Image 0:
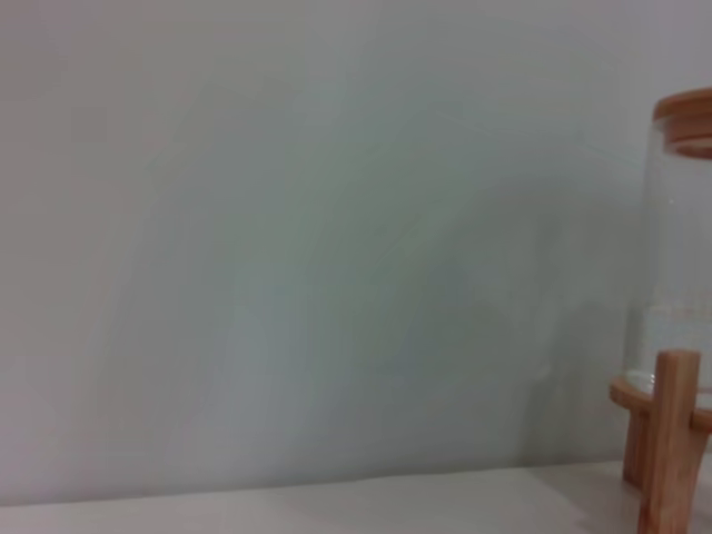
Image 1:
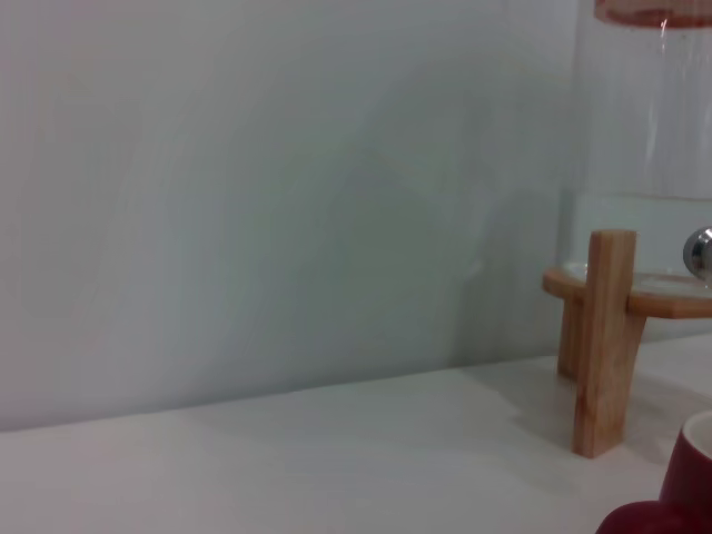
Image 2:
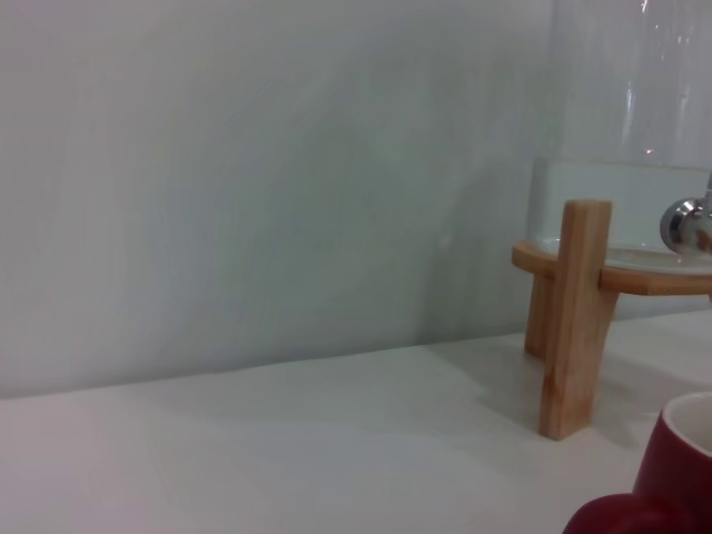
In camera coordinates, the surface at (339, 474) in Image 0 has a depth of 560 millimeters.
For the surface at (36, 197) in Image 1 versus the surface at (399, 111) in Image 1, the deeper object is the surface at (399, 111) in Image 1.
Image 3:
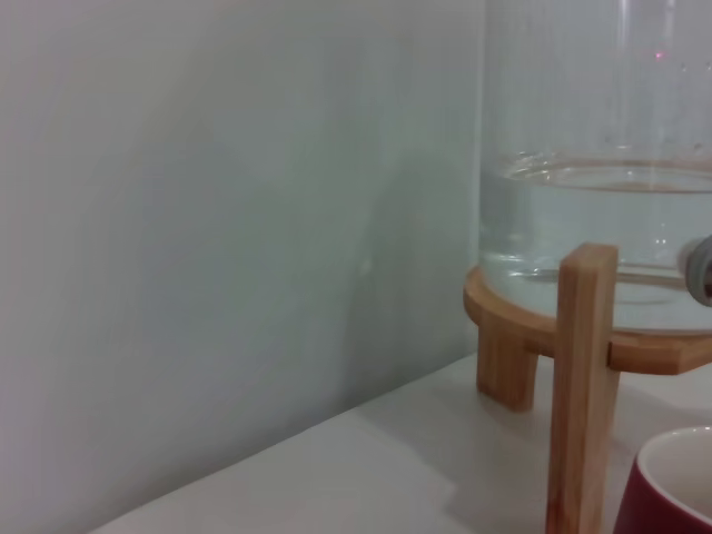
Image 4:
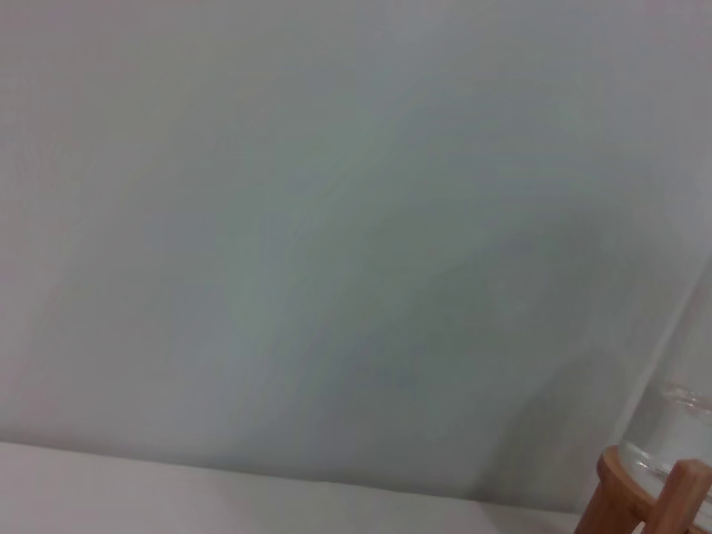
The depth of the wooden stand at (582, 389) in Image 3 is 265 millimeters.
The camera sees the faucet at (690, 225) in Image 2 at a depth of 374 millimeters.
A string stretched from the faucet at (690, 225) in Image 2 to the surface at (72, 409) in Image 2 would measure 368 millimeters.
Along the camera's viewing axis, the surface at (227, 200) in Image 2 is 465 millimeters out.
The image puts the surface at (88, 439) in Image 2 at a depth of 371 millimeters.
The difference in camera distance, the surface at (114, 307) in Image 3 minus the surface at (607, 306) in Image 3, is 56 millimeters.
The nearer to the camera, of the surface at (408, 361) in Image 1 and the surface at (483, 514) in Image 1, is the surface at (483, 514) in Image 1.
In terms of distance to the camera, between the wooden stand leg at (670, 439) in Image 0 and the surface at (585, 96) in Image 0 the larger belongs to the surface at (585, 96) in Image 0.
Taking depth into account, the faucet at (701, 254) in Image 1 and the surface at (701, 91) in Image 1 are 153 millimeters apart.
